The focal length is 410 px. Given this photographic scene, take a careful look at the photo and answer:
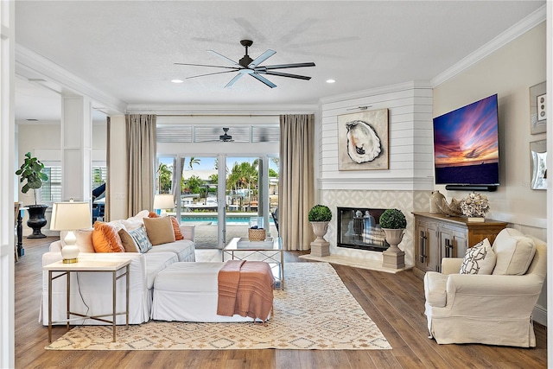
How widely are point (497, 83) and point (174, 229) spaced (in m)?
4.54

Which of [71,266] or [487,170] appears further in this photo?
[487,170]

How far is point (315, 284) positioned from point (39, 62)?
4309 mm

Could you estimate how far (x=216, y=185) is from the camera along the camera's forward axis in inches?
319

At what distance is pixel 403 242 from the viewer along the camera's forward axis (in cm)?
626

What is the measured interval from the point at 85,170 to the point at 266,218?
3.48 metres

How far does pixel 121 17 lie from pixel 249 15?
1.19m

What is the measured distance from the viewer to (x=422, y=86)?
6.12 m

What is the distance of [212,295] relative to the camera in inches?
143

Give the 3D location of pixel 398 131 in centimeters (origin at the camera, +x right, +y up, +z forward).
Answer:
(190, 82, 630)

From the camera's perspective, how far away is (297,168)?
775 centimetres

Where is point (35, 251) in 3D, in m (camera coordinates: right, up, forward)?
(-4.42, -1.24, 7.46)

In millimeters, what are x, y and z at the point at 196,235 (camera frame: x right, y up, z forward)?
(-1585, -1011, 8055)

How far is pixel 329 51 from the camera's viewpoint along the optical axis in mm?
4719

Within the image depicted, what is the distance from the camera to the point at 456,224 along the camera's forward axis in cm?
449

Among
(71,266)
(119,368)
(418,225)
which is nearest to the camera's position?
(119,368)

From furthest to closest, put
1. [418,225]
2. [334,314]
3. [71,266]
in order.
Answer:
[418,225] > [334,314] > [71,266]

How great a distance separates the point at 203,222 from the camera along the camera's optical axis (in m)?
8.09

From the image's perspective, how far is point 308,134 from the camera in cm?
779

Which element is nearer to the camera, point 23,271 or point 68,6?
point 68,6

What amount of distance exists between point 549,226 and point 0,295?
194cm

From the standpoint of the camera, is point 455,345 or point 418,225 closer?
point 455,345

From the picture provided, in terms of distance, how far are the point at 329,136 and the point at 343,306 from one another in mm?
3617
